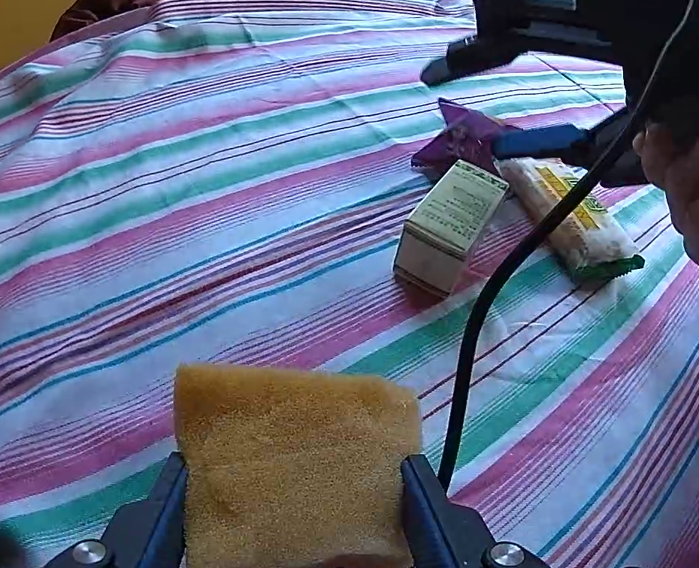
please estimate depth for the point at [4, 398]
Roughly 137 mm
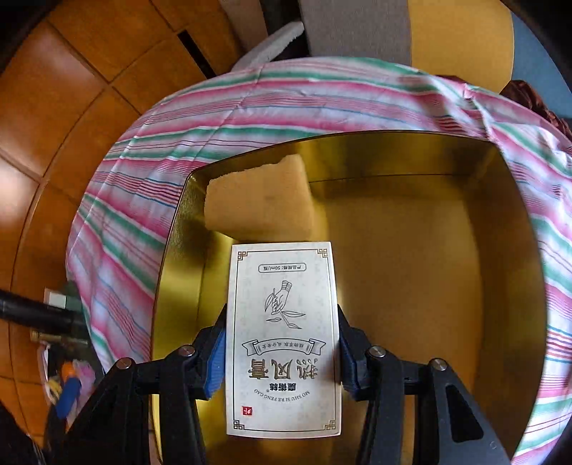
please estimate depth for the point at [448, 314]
Roughly 123 mm
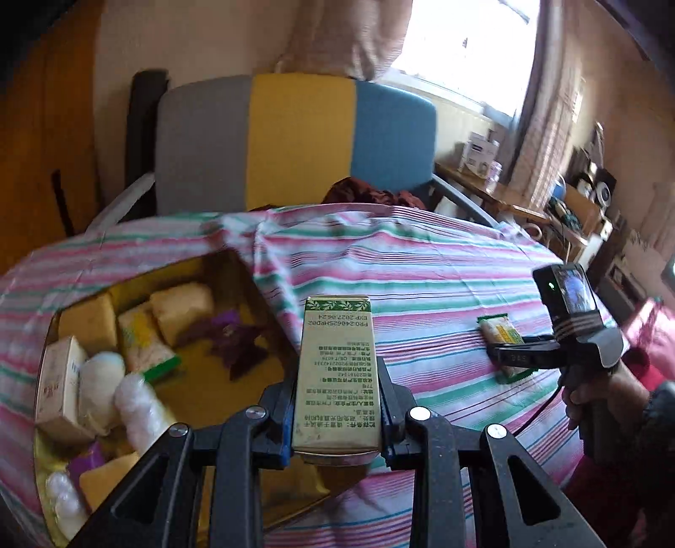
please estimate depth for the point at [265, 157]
Roughly 800 mm
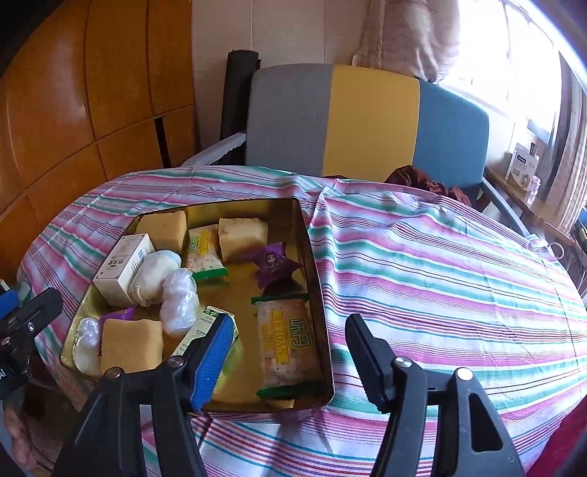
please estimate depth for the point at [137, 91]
Roughly 675 mm
